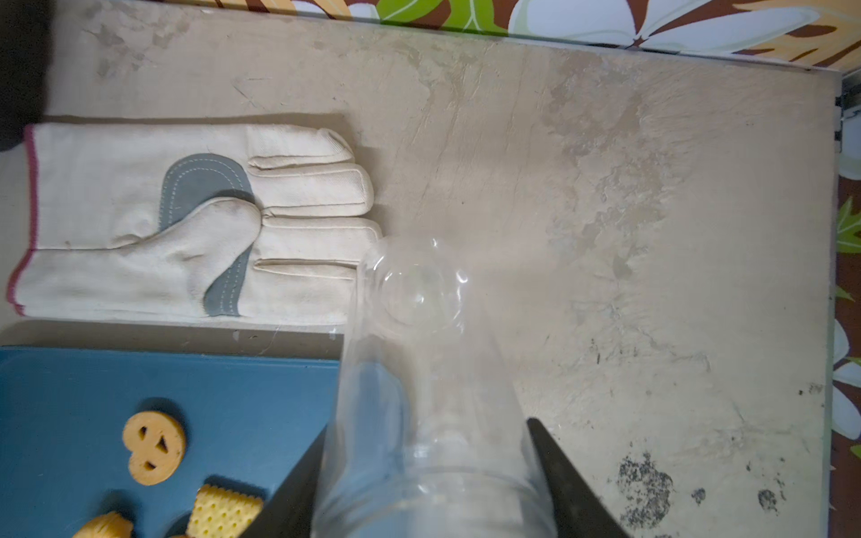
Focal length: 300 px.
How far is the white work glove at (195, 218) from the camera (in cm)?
20.2
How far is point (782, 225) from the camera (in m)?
0.256
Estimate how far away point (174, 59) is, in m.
0.228
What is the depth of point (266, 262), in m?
0.217
